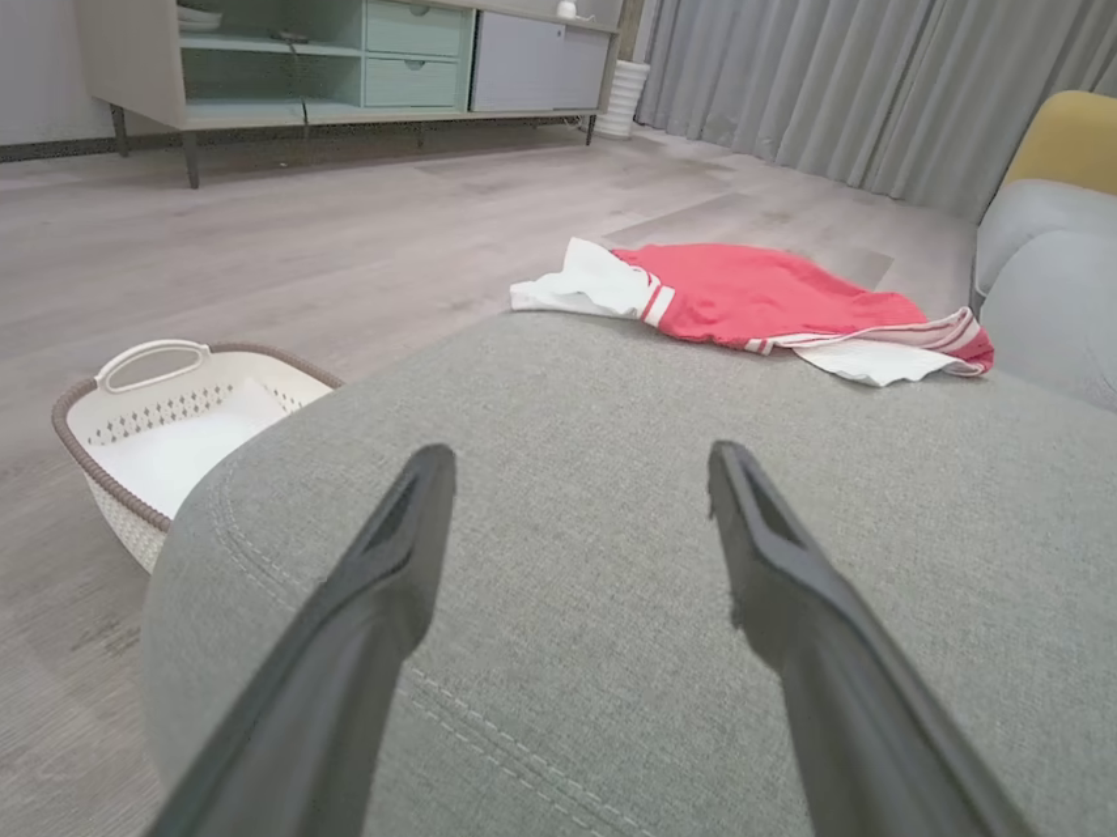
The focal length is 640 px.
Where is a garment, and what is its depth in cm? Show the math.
Position in the image: (738, 296)
Endpoints: (564, 262), (992, 353)
Apparent span = sqrt((992 - 564)^2 + (353 - 262)^2) = 438 px
Physical span: about 32.7 cm
Depth = focal length * physical span / apparent span = 640 * 32.7 / 438 = 47.8 cm
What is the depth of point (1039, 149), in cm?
240.8
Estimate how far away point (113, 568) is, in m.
0.64
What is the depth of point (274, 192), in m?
1.68
